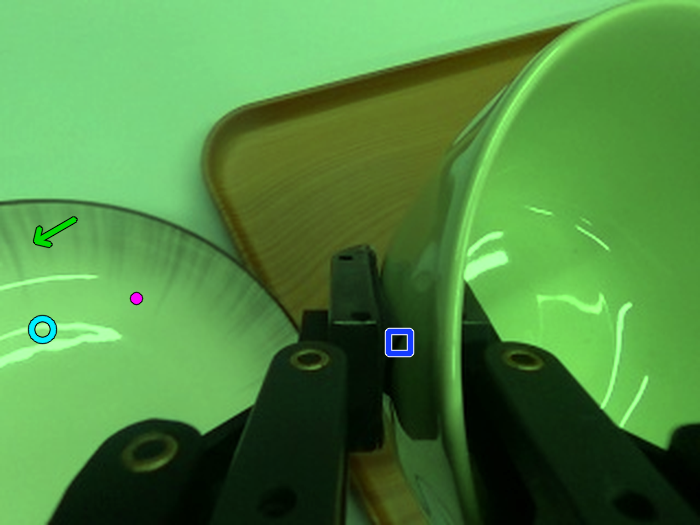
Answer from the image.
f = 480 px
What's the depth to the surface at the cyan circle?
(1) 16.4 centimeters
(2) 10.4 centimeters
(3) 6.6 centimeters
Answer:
(1) 16.4 centimeters
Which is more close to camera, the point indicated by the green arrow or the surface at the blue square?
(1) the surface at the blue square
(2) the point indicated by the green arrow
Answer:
(1) the surface at the blue square
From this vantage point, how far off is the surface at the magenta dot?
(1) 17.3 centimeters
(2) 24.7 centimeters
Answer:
(1) 17.3 centimeters
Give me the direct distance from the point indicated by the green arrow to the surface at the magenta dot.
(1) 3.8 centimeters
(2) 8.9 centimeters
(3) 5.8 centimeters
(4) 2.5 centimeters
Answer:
(1) 3.8 centimeters
